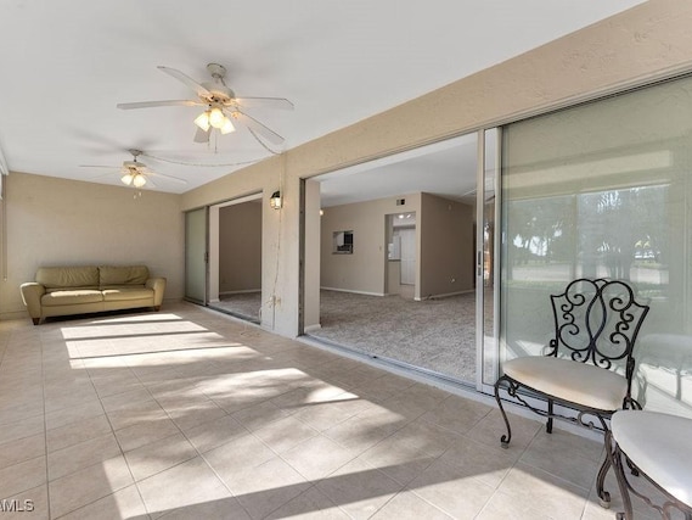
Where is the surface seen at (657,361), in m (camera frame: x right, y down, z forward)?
(1.79, 0.58, 1.86)

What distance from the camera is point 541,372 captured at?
5.77ft

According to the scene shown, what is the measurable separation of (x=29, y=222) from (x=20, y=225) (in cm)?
14

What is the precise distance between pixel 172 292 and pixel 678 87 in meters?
8.08

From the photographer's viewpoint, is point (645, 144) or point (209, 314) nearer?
point (645, 144)

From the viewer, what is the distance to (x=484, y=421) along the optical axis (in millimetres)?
2177

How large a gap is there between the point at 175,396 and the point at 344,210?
725 centimetres

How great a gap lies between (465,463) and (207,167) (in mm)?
5174

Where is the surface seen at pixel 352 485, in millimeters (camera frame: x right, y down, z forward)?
(27, 1101, 1545)

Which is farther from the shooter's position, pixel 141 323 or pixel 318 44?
pixel 141 323

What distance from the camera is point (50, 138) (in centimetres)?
378

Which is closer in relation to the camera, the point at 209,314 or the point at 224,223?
the point at 209,314

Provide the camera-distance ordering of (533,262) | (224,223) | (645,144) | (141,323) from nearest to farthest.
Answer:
(645,144)
(533,262)
(141,323)
(224,223)

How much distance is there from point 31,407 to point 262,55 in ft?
9.96

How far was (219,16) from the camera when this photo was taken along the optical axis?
1879 mm

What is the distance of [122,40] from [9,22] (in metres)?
0.61

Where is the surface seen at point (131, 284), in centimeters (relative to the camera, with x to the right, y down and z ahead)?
(-433, 49, 623)

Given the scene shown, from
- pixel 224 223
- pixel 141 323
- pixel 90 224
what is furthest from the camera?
pixel 224 223

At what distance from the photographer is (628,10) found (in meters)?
1.86

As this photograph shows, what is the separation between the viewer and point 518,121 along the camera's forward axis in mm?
2353

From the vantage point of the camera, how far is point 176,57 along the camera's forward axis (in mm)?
2256

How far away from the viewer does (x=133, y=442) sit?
184 centimetres

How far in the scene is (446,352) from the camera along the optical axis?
3.53m
